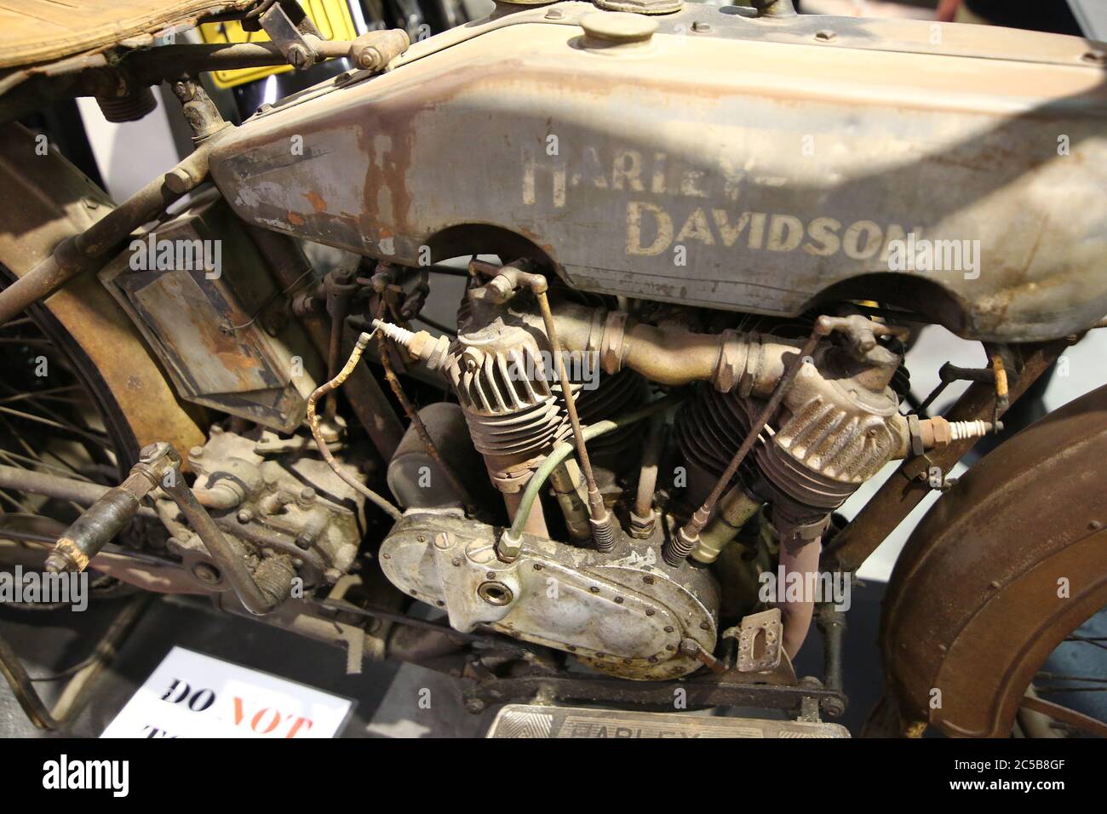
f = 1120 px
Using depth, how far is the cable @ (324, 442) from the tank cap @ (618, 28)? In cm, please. 43.7 centimeters
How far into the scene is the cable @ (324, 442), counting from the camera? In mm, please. 995 millimeters
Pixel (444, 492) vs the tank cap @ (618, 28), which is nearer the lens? the tank cap @ (618, 28)
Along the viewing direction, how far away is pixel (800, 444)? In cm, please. 83.8 centimeters
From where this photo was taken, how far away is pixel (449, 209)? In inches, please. 33.5 inches
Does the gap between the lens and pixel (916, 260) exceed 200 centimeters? no
